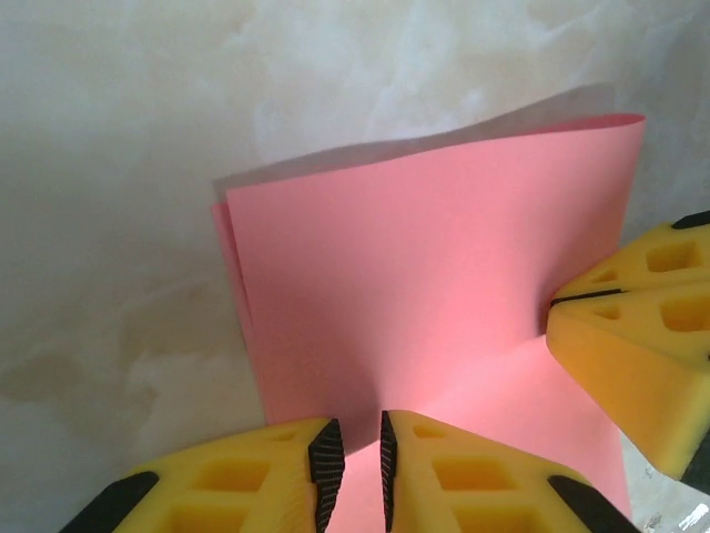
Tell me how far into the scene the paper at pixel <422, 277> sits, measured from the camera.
~8.0 centimetres.
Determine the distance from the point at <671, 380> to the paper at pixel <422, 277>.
~5.0 centimetres.
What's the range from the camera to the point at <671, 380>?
~8.0 centimetres.
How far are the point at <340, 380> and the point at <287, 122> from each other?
~4.4 centimetres.
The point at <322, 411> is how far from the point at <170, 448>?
~2.6 centimetres.
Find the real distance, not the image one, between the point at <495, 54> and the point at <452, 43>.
~1.0 centimetres.
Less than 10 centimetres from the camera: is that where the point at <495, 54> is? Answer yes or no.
Yes.
